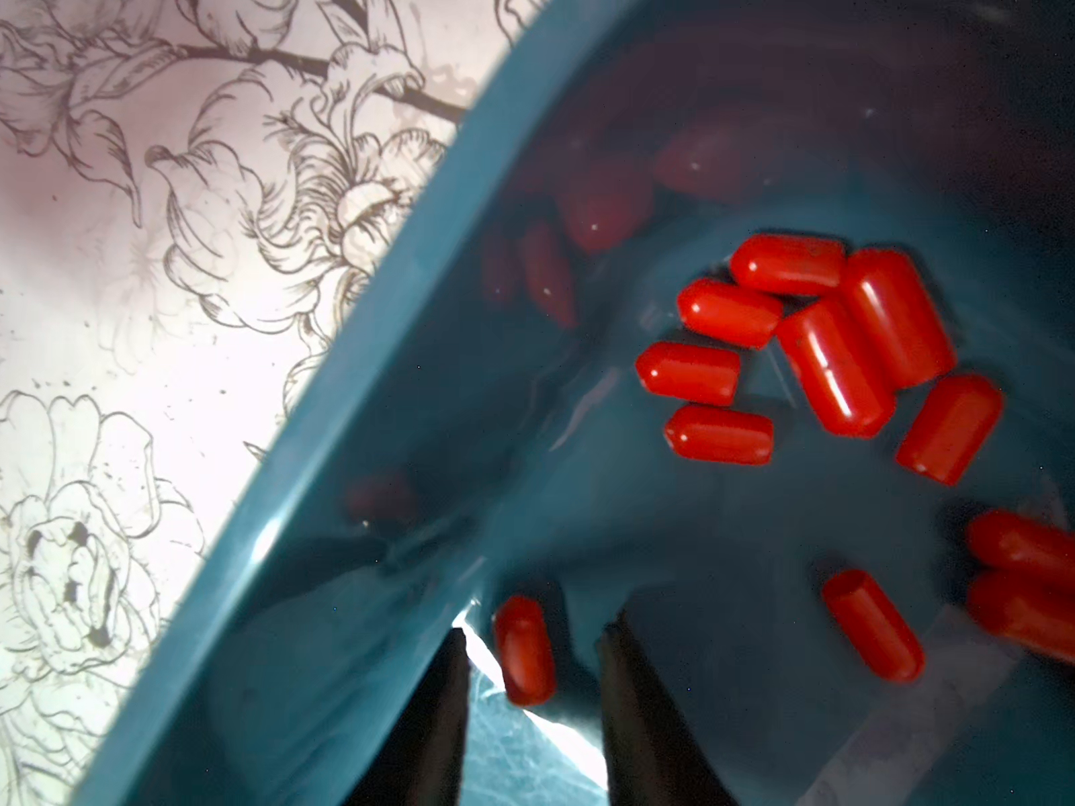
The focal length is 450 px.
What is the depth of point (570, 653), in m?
0.099
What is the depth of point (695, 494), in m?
0.092
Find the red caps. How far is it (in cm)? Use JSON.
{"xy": [831, 335], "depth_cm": 7.9}
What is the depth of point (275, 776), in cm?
8.7
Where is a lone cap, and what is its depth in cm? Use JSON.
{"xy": [525, 649], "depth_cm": 9.3}
